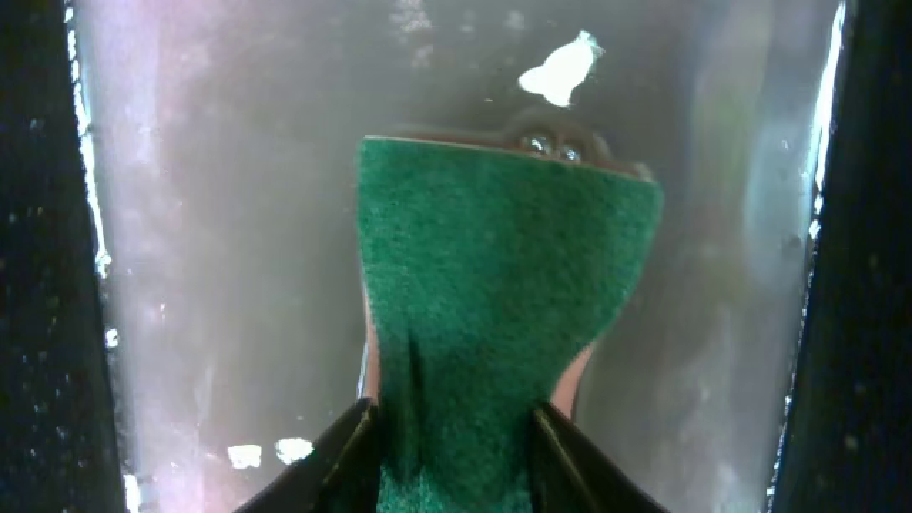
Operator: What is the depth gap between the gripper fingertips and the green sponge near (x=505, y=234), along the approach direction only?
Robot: 0.8 cm
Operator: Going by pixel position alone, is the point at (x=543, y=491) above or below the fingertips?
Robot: below
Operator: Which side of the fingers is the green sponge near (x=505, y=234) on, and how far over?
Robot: 1.0 cm to the right
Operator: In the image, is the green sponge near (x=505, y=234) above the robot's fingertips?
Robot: yes
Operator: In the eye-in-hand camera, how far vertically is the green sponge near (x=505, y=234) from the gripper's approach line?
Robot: 3.9 cm up
